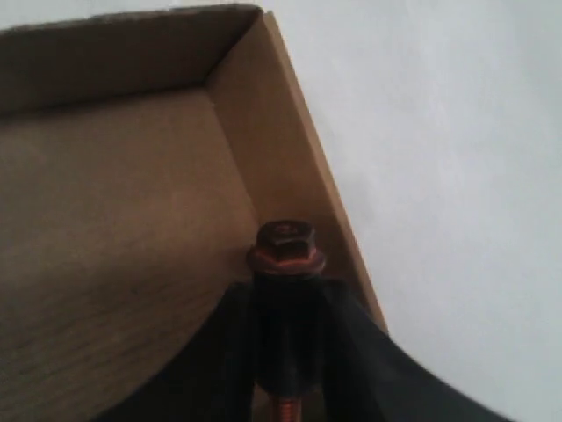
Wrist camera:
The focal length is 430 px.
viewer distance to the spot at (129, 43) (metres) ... 0.130
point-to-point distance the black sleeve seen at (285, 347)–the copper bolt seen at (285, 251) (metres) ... 0.024
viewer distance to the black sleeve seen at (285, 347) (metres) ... 0.104
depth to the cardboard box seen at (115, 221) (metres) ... 0.152
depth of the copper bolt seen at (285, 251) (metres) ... 0.101
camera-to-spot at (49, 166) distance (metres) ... 0.146
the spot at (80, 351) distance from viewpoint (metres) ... 0.140
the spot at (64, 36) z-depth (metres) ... 0.115
